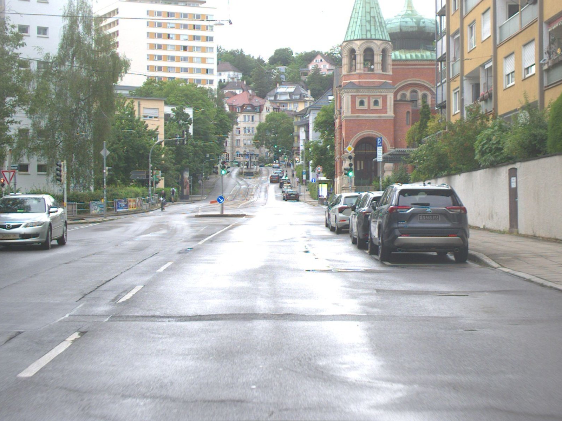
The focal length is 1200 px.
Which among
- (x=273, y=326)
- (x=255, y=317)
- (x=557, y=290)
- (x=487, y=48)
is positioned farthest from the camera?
(x=487, y=48)

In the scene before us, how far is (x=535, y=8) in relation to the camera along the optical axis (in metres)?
49.7

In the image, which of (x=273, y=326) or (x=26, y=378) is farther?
(x=273, y=326)

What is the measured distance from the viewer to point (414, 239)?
972 inches

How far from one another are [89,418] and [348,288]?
10.5 m

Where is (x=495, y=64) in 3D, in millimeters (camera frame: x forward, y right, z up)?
(58872, 10517, 7106)

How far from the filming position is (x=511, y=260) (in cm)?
2449

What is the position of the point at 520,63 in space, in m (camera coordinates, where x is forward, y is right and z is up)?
(52.11, 10.39, 6.33)

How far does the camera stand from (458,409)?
8.69 metres

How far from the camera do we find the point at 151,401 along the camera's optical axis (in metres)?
8.97

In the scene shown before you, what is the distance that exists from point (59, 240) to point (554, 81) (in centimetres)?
2203

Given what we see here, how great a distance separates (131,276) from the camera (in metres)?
20.8

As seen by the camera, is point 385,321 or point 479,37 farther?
point 479,37

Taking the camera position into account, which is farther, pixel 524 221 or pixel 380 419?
pixel 524 221

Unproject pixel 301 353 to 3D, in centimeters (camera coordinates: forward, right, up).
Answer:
(1145, 20, -135)

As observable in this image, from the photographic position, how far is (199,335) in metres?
12.8

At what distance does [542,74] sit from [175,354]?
38.1 m

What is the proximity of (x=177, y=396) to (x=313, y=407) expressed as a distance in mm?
1144

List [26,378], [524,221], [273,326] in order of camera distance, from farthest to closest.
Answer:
[524,221] > [273,326] > [26,378]

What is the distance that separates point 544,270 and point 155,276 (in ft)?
24.3

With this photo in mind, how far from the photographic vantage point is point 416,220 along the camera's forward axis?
80.9 ft

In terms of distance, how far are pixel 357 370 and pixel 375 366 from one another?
0.83 feet

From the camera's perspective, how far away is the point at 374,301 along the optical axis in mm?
16640
